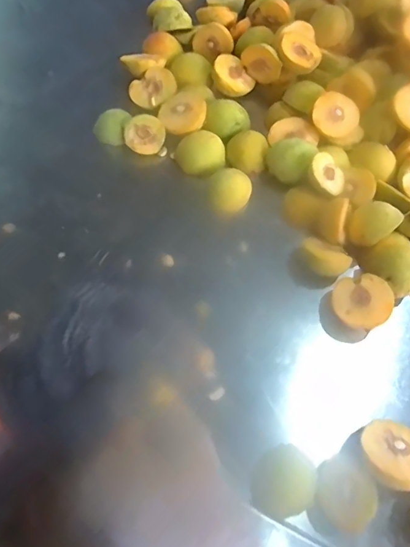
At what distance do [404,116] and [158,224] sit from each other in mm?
334

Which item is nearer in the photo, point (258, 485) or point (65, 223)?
point (258, 485)

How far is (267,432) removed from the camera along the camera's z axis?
0.452 meters

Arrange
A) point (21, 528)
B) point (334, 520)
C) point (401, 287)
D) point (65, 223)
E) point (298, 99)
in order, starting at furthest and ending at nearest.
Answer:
point (21, 528)
point (298, 99)
point (65, 223)
point (401, 287)
point (334, 520)

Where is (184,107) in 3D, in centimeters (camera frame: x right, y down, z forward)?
(-2.7, -21.5, 55.7)

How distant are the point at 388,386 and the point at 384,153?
281mm

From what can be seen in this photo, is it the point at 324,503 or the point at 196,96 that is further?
the point at 196,96

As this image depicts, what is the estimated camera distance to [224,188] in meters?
0.517

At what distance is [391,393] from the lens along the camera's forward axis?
0.456m

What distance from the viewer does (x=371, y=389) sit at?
45.8cm

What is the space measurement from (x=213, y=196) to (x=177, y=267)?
0.313 ft

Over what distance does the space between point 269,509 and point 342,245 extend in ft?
0.877

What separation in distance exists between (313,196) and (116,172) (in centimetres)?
24.2

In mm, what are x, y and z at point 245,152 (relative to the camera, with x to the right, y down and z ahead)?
(51, -155, 551)

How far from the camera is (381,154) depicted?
1.764 feet

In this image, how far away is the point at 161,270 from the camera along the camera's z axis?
19.40 inches

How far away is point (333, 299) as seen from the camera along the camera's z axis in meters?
0.460

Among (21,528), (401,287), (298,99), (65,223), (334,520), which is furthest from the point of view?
(21,528)

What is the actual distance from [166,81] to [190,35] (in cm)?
11.1

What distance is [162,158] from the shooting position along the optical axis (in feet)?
1.843

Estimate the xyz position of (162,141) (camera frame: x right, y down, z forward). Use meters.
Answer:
(-0.054, -0.170, 0.558)

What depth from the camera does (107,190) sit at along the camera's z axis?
534 millimetres

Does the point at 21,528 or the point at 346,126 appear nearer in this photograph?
the point at 346,126
